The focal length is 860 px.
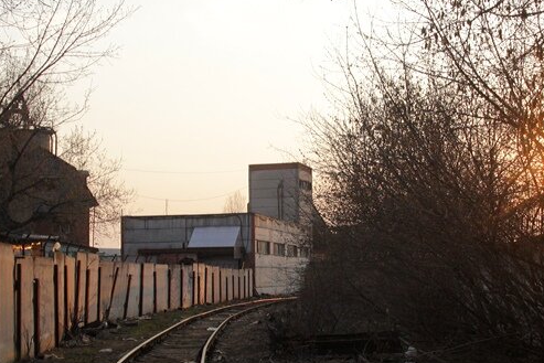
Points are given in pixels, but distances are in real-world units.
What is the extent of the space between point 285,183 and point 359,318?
44.1 meters

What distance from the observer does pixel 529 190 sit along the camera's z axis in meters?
12.2

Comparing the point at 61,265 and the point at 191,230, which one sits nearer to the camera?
the point at 61,265

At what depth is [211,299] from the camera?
50038mm

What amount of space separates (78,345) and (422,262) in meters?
10.8

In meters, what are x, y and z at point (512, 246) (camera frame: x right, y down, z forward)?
(3.49, 0.94, 12.26)

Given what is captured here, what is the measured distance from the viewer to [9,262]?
17045 mm

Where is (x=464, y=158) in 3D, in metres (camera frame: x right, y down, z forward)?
(3.04, -0.36, 13.52)

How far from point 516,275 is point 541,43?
15.1 feet

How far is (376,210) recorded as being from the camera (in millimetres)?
17204

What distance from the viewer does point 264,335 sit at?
24227 millimetres

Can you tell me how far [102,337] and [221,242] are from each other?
48.6m

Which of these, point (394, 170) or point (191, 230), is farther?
point (191, 230)

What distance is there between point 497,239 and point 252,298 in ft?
171

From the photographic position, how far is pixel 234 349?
69.4 feet

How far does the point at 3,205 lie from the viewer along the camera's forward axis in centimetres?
3599

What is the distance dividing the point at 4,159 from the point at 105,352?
47.8 ft

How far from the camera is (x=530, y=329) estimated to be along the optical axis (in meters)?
12.6

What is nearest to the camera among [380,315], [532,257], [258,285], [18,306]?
[532,257]

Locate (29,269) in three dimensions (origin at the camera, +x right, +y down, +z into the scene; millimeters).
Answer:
(-5206, 1910, 18608)

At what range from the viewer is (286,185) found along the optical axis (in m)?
67.5

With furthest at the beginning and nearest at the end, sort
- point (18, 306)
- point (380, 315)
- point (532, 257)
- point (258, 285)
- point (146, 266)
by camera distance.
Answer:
point (258, 285), point (146, 266), point (380, 315), point (18, 306), point (532, 257)

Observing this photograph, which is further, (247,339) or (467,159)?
(247,339)
